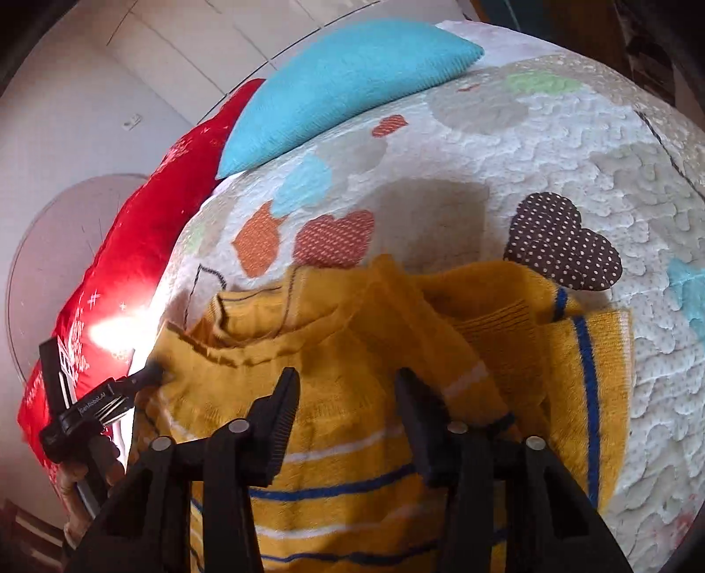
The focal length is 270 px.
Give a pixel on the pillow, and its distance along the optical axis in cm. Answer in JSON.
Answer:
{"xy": [344, 84], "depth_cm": 25.6}

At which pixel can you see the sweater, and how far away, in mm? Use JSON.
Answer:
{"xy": [353, 419], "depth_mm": 118}

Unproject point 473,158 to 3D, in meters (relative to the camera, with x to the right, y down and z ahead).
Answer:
(0.094, -0.108, 0.166)

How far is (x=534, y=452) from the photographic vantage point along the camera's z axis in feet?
0.178

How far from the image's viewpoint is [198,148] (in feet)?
1.788

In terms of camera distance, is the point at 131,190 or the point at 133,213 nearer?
the point at 133,213

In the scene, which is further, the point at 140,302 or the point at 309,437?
the point at 140,302

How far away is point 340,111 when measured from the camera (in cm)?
28.9

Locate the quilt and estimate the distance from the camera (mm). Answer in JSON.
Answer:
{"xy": [551, 146], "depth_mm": 131}

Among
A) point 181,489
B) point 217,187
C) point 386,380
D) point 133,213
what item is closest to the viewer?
point 181,489

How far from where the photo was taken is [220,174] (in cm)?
37.0

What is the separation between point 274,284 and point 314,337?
0.099m

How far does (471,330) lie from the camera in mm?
102

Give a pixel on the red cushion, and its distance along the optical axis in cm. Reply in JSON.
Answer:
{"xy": [132, 247], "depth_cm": 42.2}

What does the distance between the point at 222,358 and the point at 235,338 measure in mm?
25

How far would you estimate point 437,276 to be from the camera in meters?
0.125

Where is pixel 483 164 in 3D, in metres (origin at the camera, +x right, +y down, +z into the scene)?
(0.097, -0.100, 0.160)

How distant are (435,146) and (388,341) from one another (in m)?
0.174

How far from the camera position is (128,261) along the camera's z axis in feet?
1.350

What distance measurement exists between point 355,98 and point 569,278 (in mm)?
313

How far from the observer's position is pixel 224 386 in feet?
0.589
